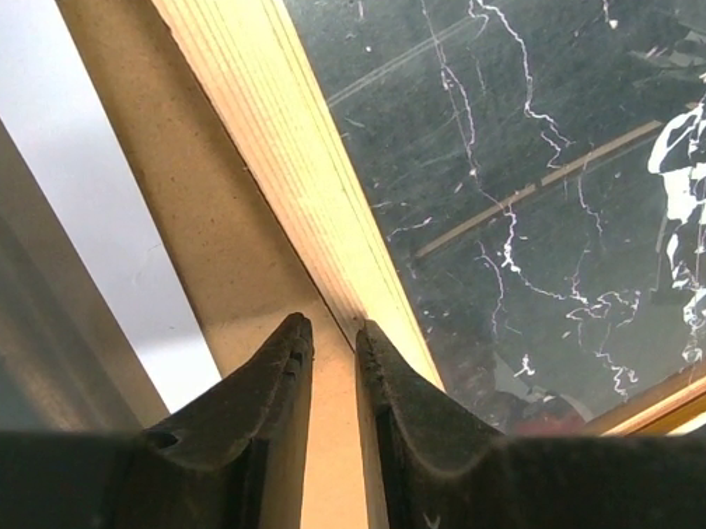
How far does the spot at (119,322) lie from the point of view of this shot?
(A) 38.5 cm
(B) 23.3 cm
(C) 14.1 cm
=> (C) 14.1 cm
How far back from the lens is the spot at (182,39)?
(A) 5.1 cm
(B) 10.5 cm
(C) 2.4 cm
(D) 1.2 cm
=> (B) 10.5 cm
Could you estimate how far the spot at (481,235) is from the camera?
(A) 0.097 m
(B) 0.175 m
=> (B) 0.175 m
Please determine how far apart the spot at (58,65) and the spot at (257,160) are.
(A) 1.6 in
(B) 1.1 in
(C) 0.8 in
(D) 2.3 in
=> (A) 1.6 in
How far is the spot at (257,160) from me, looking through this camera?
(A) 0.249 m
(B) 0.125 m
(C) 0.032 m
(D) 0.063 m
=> (B) 0.125 m
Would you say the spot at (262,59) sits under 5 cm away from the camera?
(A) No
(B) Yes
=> (A) No
